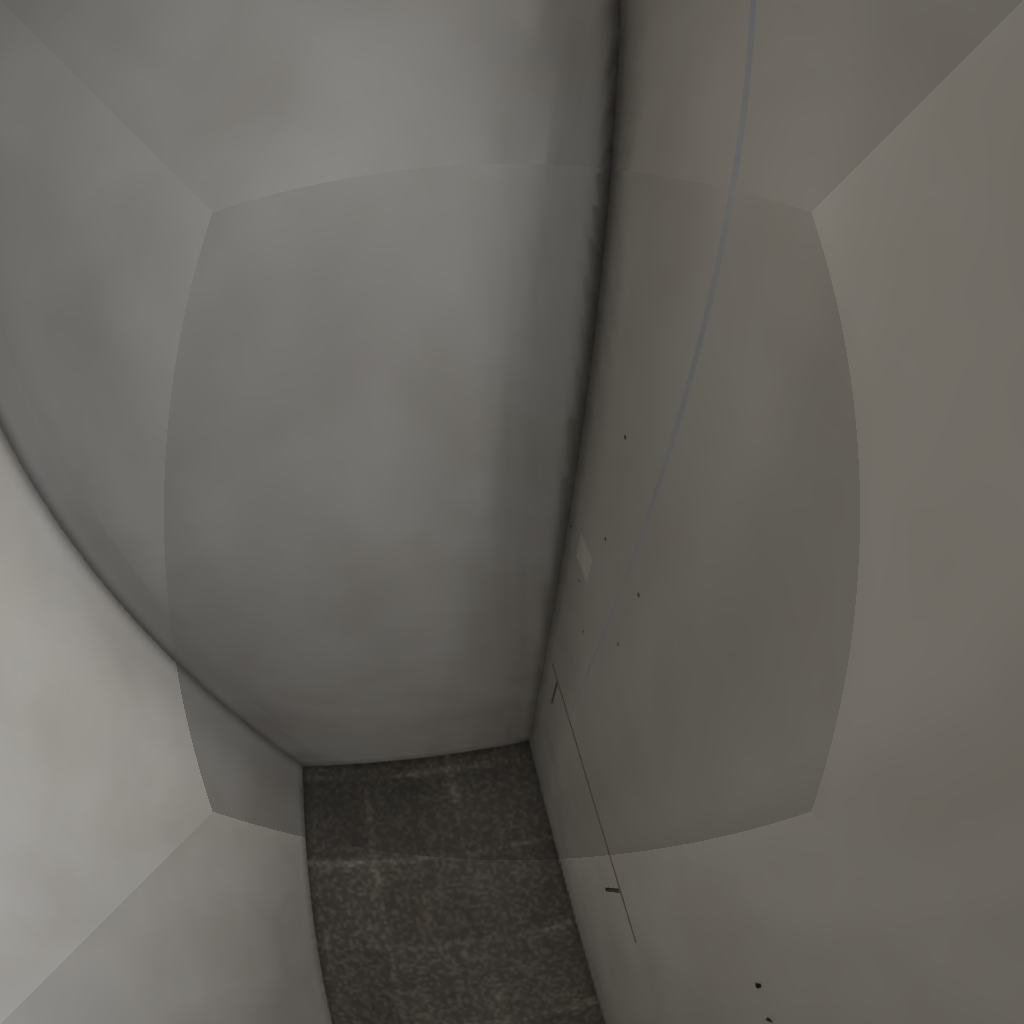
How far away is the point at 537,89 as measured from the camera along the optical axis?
364mm

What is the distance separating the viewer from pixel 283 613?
0.92m

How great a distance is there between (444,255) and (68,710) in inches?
43.31

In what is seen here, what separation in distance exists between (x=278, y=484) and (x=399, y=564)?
302 mm

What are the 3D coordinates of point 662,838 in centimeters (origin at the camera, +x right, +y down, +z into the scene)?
(23.9, 51.9, 54.2)

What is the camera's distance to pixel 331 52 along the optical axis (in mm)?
279

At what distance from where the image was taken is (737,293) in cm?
30.7

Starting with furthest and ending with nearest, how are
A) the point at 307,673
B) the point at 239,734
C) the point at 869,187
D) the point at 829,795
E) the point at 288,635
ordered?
the point at 239,734
the point at 307,673
the point at 288,635
the point at 829,795
the point at 869,187

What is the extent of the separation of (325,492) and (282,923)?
1641 millimetres

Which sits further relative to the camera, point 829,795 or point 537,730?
point 537,730

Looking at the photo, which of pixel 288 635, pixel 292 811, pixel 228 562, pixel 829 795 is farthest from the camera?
pixel 292 811

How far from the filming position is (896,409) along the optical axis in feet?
0.61

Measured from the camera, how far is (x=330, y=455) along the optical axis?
2.206ft

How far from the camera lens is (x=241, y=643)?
0.97 meters

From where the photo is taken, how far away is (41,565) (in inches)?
20.56

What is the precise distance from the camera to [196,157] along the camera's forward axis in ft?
1.04

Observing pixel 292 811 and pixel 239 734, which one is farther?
pixel 292 811

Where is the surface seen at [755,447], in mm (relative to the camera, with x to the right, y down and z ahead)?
(202, -54, 327)

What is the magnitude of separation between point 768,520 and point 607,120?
0.52m

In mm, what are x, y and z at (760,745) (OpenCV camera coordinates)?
(236, 222, 334)

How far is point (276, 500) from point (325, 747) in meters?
1.37

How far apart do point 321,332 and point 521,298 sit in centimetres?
28.0

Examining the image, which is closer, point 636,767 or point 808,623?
point 808,623
